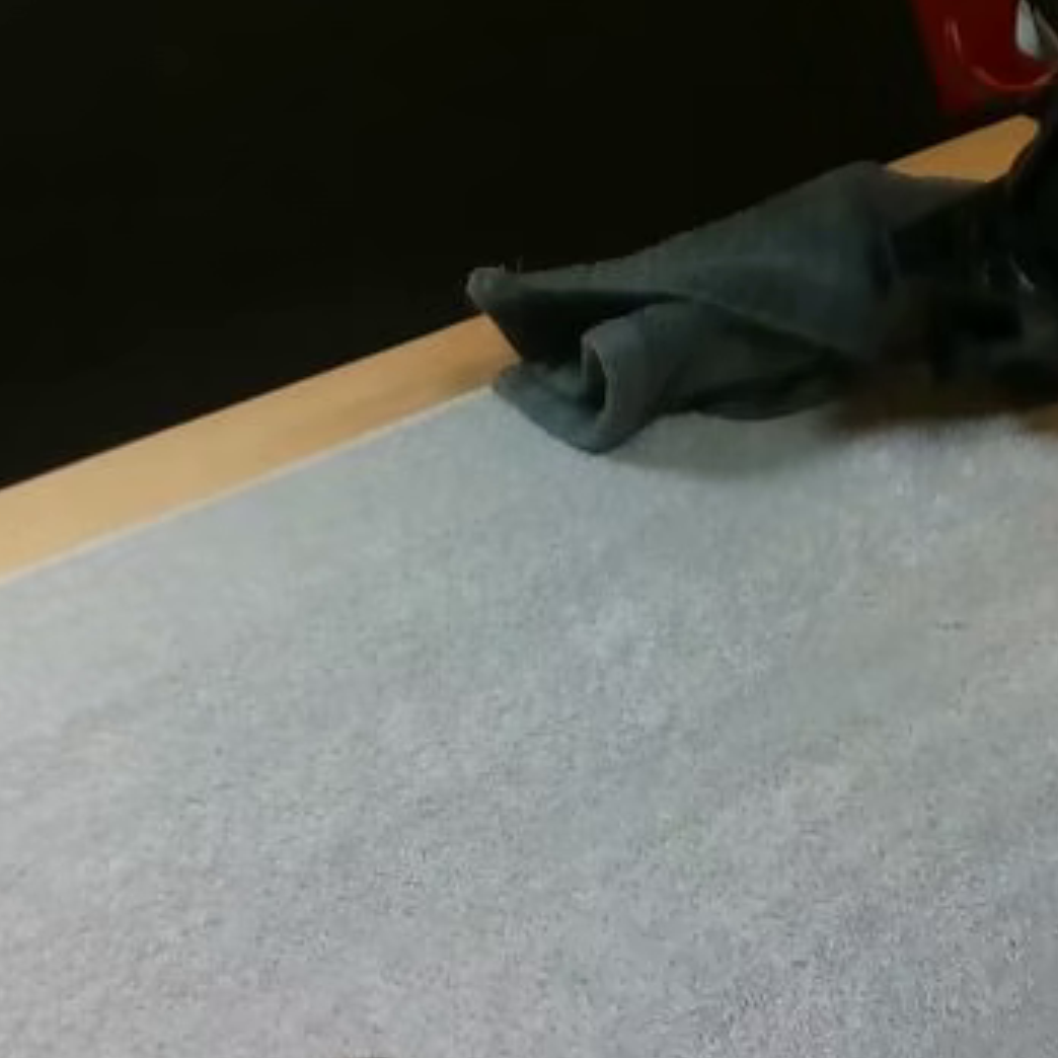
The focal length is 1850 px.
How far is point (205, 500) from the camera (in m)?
0.681
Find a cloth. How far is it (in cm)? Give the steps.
Position in the image: (758, 311)
Edge pixels: (755, 208), (781, 410)
Apparent size = sqrt((781 - 755)^2 + (410 - 208)^2) = 204 px
True size: about 7.7 cm
Depth = focal length * true size / apparent size = 1850 * 7.7 / 204 = 69.8 cm
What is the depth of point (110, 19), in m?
0.726
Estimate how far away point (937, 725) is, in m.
0.602
